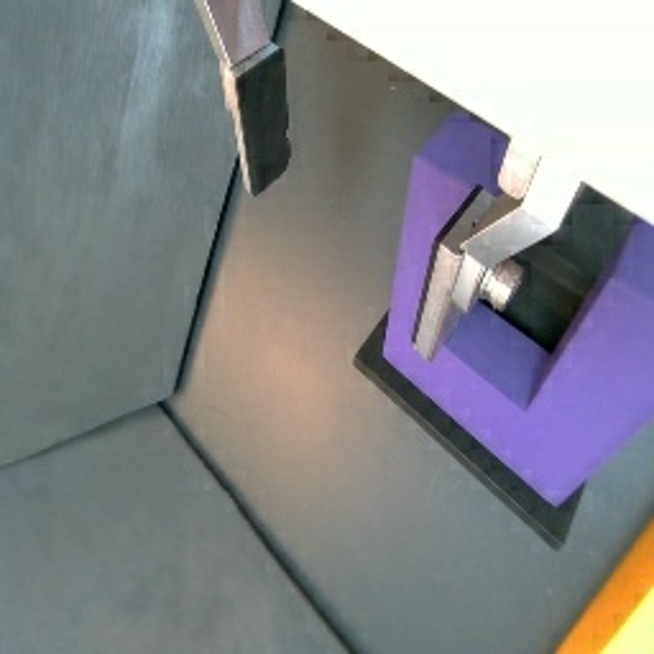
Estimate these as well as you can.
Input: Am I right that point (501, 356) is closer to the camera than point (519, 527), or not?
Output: Yes
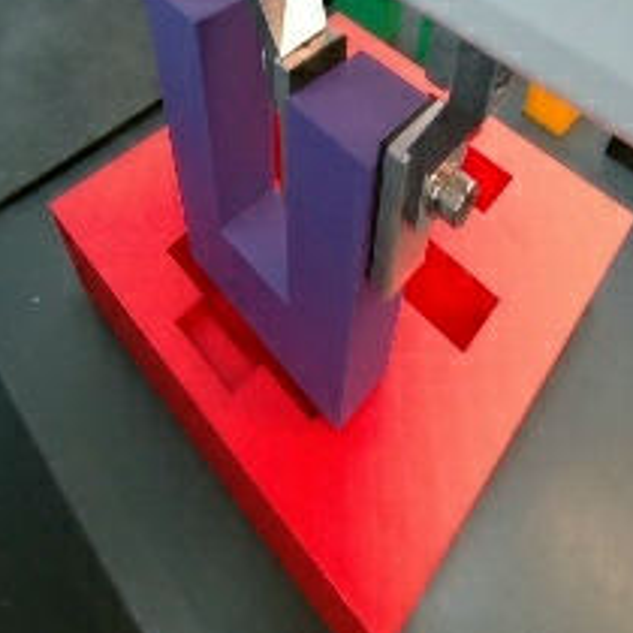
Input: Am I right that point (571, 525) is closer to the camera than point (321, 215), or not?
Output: No
